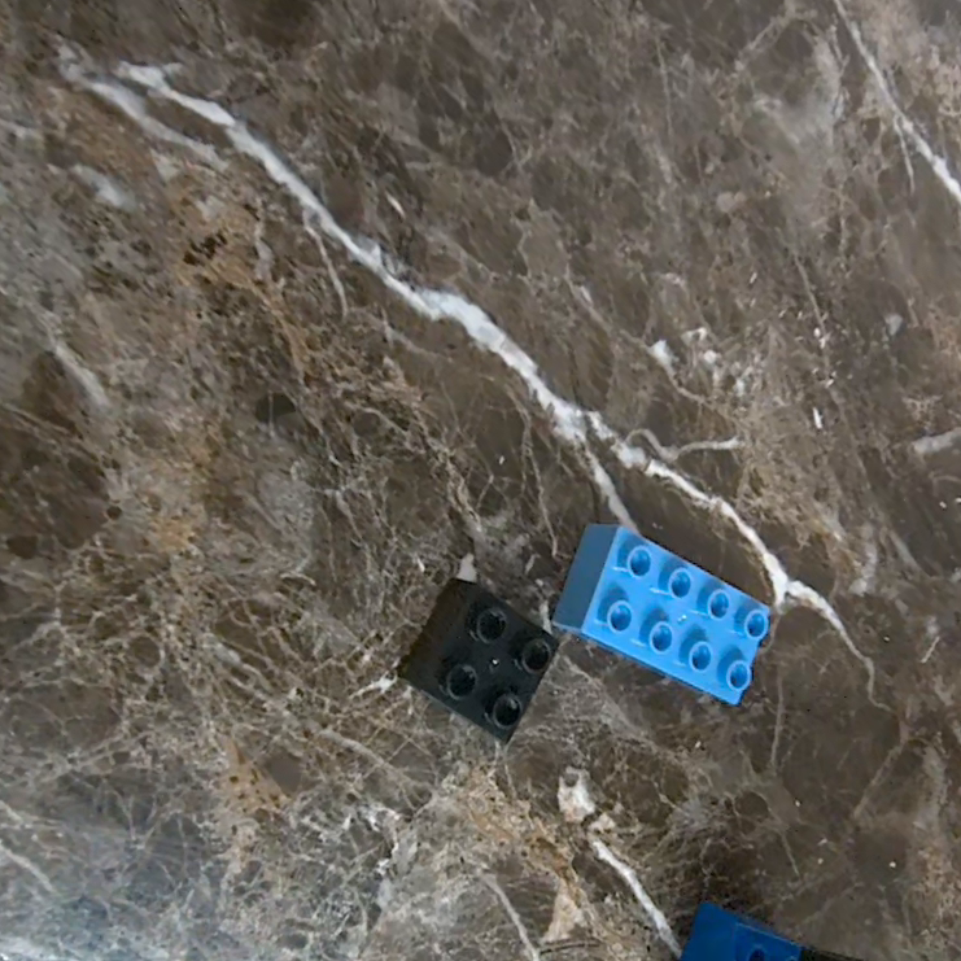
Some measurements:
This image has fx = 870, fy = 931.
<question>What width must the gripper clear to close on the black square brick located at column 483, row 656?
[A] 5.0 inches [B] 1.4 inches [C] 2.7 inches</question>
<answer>[B] 1.4 inches</answer>
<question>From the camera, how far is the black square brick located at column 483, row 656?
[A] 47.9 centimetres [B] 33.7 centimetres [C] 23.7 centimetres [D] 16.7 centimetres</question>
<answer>[C] 23.7 centimetres</answer>
